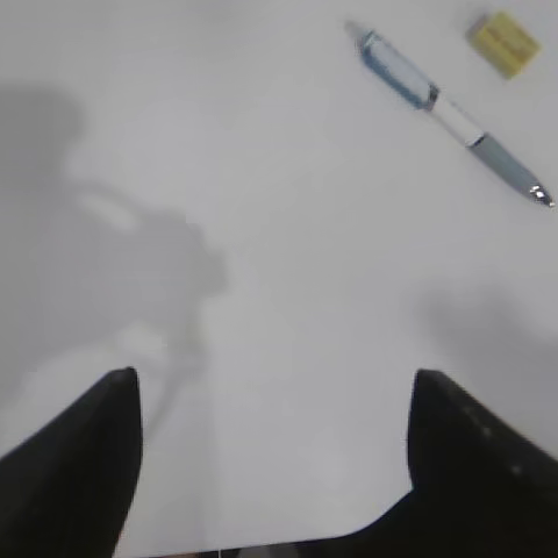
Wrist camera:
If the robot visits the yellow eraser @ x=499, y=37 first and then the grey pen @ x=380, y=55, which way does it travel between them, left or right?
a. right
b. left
b
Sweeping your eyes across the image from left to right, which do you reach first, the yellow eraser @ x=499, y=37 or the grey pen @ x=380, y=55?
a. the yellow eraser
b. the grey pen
b
